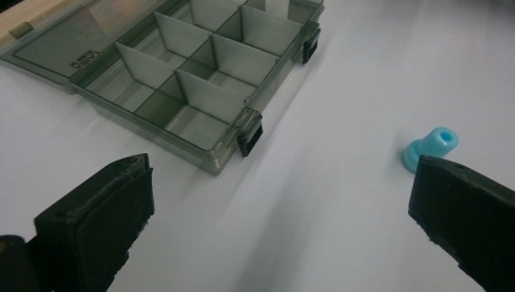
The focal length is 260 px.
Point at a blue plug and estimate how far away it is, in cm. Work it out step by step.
Position in the image: (440, 141)
Endpoints: (404, 162), (454, 134)
Size in the image = sqrt((454 - 404)^2 + (162 - 134)^2) = 57 px
Actual size ≈ 3.9 cm
Depth = focal length * actual size / size in the image = 260 * 3.9 / 57 = 17.8 cm
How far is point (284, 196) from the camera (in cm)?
19.7
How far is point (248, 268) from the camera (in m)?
0.17
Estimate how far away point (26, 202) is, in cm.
19.1
